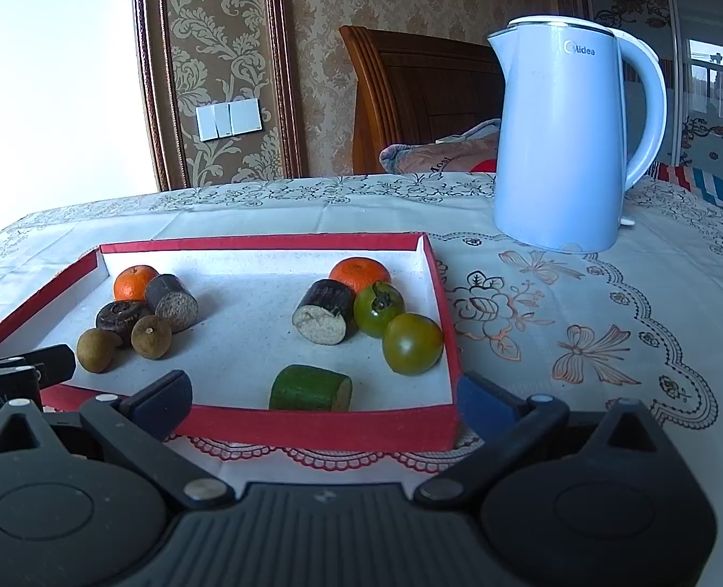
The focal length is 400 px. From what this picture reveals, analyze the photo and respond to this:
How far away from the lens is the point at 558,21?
280mm

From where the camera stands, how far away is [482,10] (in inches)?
59.20

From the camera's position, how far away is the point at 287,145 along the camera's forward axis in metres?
1.065

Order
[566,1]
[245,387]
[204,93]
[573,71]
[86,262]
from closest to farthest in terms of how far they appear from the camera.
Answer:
1. [245,387]
2. [573,71]
3. [86,262]
4. [204,93]
5. [566,1]

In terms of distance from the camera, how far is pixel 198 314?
0.287 metres

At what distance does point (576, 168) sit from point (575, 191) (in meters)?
0.022

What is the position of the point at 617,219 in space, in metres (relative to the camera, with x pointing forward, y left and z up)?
(0.364, -0.278, 0.074)

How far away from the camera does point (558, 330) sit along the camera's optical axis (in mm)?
255

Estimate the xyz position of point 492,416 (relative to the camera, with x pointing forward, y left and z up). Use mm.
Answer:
(106, -37, -34)

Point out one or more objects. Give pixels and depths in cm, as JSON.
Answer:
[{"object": "pale blue electric kettle", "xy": [567, 133], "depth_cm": 32.4}, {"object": "dark cut cylinder", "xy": [171, 301], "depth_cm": 25.7}, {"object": "red-rimmed tray", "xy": [313, 426], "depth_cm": 16.5}]

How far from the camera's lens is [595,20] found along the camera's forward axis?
244.1 centimetres

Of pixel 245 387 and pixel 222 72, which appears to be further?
pixel 222 72

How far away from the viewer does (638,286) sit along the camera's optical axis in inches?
11.54

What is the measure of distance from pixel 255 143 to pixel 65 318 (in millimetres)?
830

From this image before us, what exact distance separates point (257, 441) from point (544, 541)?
15.6 centimetres

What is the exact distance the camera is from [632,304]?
271 millimetres

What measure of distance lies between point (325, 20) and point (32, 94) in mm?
875

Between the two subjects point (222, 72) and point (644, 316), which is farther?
point (222, 72)
